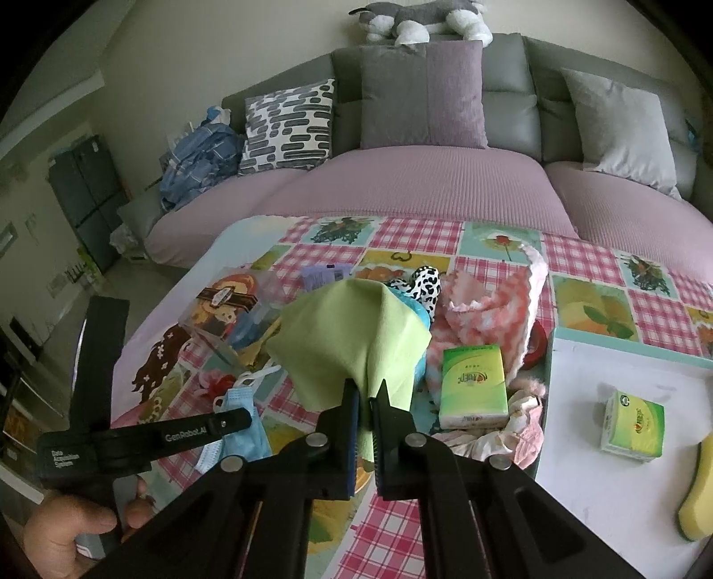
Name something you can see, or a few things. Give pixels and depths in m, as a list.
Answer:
- tissue pack [475,388]: 0.171 m
- green cloth [352,339]: 0.133 m

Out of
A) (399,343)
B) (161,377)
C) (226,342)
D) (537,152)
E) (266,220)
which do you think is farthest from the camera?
(537,152)

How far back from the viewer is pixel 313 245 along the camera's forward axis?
0.410 m

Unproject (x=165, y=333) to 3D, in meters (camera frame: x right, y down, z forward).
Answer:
(-0.291, 0.029, 0.332)

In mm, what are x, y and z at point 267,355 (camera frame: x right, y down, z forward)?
(-102, 45, 282)

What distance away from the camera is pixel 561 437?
15.4 cm

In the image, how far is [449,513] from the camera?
46mm

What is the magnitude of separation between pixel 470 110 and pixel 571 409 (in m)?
0.793

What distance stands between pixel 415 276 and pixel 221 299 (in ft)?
0.651

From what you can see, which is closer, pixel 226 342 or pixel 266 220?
pixel 226 342

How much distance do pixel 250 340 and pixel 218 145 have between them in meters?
1.219

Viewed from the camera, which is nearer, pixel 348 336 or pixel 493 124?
pixel 348 336

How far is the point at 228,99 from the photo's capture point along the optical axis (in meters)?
1.084

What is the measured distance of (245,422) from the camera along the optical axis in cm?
18.3

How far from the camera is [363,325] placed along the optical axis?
0.446ft

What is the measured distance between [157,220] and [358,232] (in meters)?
1.169

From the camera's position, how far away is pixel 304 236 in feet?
1.436

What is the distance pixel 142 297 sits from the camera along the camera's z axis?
1.653 m
